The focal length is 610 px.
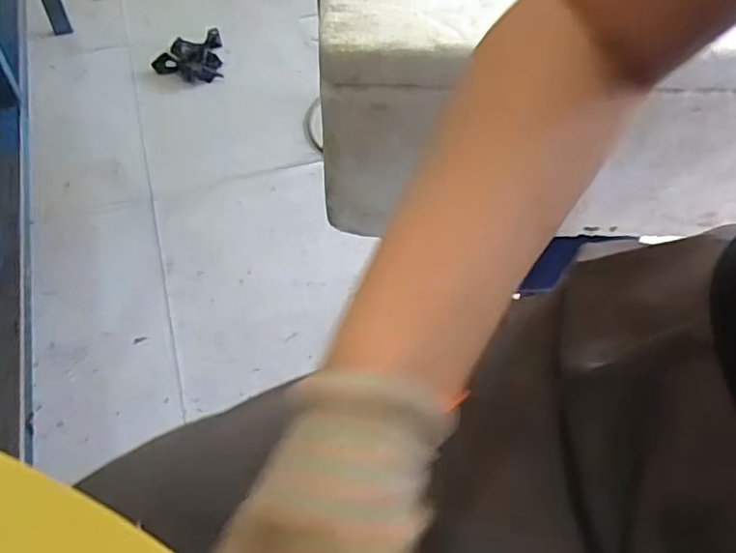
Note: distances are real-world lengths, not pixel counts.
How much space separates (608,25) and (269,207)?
3.314ft

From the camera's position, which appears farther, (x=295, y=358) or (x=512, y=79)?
(x=295, y=358)

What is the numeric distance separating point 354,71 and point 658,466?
30.8 centimetres

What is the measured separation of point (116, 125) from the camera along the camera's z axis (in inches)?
55.51

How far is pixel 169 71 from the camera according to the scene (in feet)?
5.038

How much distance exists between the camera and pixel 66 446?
3.075 ft

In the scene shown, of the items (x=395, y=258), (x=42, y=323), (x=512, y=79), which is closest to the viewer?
(x=395, y=258)

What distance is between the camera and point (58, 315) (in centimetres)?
109.4

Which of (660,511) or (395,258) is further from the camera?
(660,511)

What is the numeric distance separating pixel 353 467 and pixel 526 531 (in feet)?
0.618

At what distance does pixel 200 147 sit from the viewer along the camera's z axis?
4.609ft

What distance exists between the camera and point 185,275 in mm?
1121

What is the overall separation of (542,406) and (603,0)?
8.39 inches

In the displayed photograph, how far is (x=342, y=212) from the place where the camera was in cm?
54.7

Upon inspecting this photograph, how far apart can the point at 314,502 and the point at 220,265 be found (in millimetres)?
947

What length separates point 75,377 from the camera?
0.989 m

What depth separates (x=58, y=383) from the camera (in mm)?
973

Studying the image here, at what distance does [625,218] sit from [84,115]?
4.218 ft

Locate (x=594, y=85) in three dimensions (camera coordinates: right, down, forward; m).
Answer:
(0.092, -0.078, 0.247)

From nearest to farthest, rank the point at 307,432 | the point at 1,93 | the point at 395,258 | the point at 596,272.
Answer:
the point at 307,432
the point at 395,258
the point at 596,272
the point at 1,93

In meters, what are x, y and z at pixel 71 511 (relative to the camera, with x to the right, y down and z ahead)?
(-0.068, 0.054, 0.140)

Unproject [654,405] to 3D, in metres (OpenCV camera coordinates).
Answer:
(0.133, 0.060, 0.282)
